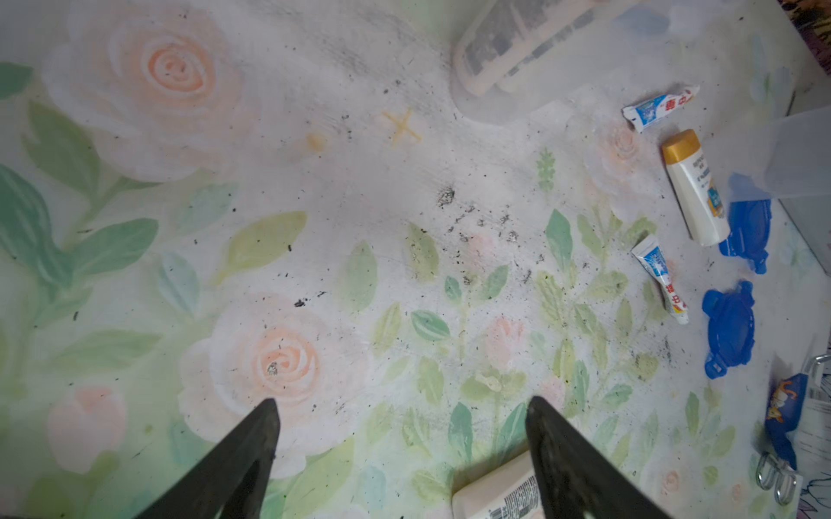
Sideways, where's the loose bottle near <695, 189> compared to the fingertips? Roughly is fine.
right: 31 cm

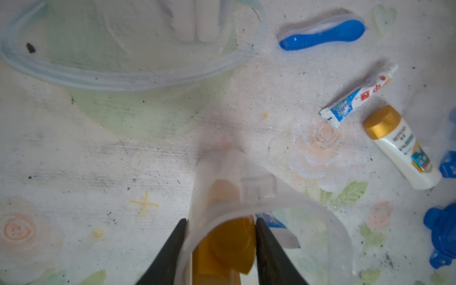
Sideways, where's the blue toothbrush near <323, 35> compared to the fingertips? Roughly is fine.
right: 12 cm

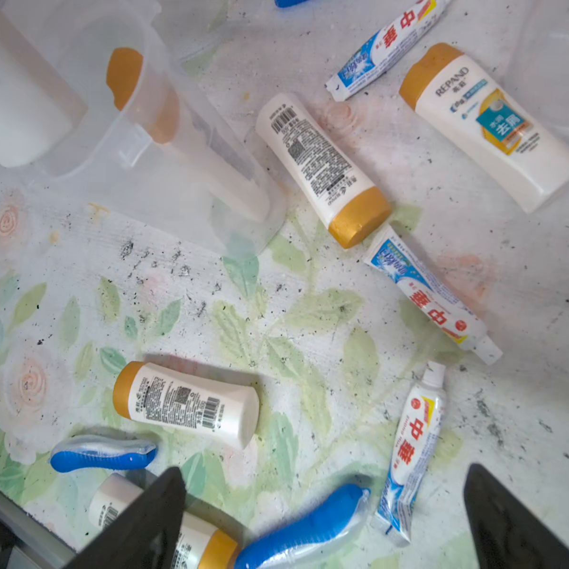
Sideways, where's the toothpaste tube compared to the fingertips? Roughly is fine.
right: 5 cm

